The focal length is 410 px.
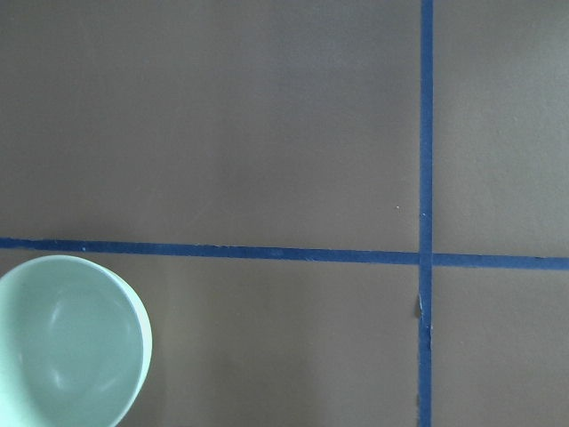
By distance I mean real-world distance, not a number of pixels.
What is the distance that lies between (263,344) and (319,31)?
0.27 metres

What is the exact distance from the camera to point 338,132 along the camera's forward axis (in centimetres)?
34.9

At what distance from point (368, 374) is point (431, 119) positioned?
0.707ft

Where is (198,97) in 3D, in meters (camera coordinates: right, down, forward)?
(-0.077, -0.101, 0.362)

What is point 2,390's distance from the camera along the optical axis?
0.32 meters

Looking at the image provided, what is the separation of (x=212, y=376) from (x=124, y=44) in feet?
0.99

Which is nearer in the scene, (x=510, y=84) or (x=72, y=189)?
(x=510, y=84)

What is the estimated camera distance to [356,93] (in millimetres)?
351

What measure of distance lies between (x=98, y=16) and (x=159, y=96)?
0.325ft

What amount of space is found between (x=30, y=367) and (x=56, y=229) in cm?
11.7

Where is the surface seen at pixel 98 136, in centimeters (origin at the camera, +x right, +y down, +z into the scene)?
(-16.7, -6.7, 36.6)

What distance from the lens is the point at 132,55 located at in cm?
37.1

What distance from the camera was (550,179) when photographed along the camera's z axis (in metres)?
0.33

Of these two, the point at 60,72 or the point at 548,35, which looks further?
the point at 60,72

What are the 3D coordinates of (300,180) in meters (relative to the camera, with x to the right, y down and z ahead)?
(0.012, -0.027, 0.348)

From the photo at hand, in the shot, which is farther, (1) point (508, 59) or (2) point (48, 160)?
(2) point (48, 160)

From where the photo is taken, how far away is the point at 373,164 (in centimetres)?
34.4

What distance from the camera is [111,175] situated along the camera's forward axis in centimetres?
36.2

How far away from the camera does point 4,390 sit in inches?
12.61

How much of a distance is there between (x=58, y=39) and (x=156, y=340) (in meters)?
0.29

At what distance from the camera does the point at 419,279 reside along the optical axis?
33.3 centimetres
